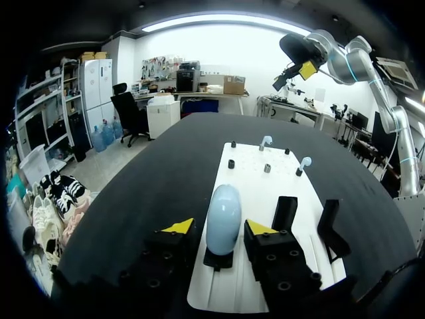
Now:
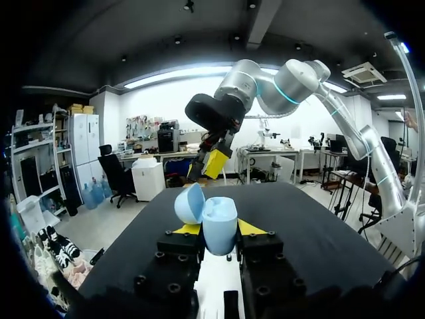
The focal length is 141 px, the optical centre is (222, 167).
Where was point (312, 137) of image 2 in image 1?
[335, 106]
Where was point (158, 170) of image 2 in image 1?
[175, 108]
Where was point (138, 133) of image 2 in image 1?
[155, 73]
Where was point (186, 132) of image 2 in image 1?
[207, 74]
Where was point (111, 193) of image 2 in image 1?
[122, 133]
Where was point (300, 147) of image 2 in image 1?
[322, 111]
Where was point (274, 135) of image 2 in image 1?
[299, 91]
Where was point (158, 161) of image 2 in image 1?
[175, 99]
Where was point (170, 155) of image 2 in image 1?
[188, 94]
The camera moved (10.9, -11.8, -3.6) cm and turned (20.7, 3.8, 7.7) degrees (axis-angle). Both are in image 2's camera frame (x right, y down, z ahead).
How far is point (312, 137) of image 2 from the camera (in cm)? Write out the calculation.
Match in image 1: (335, 106)
Lens distortion: too large to triangulate
Estimated depth ≈ 255.8 cm
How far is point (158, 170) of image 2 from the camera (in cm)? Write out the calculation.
Match in image 1: (175, 108)
Lens distortion: too large to triangulate
Estimated depth ≈ 217.8 cm
